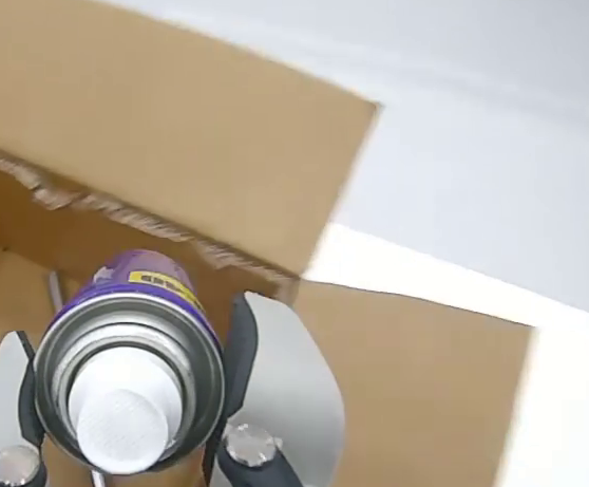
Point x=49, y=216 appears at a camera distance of 364 millimetres.
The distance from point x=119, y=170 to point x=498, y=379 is 242 millimetres.
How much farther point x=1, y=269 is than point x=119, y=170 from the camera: 112 millimetres.
